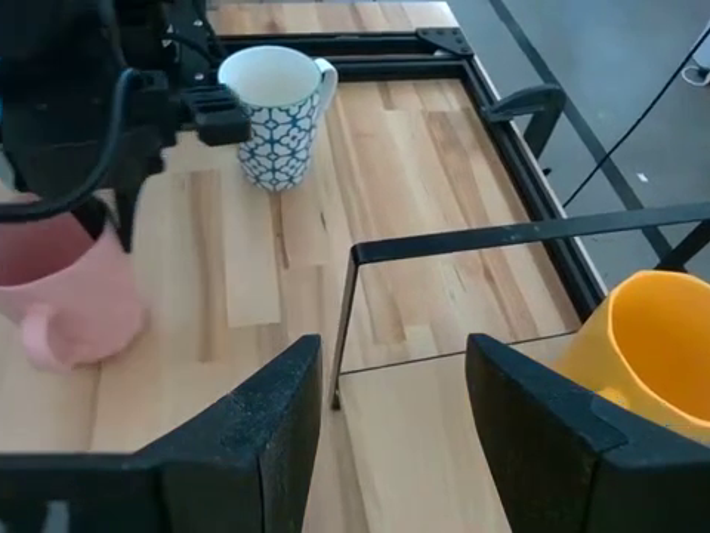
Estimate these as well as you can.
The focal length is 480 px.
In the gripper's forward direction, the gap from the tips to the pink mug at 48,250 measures 0.207m.
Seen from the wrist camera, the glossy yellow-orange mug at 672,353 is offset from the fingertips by 0.176m to the right.
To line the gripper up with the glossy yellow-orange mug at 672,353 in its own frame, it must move 0.089m down.
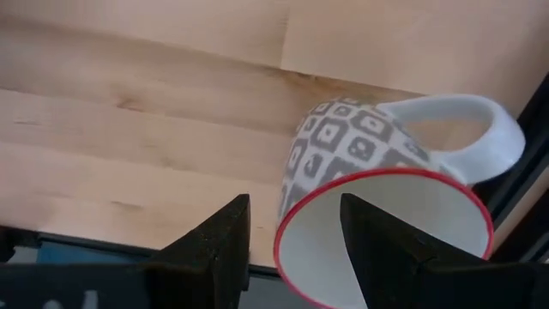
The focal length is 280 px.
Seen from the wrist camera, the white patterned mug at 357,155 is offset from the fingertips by 0.020m to the right.
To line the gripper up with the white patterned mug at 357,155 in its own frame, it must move 0.020m up.
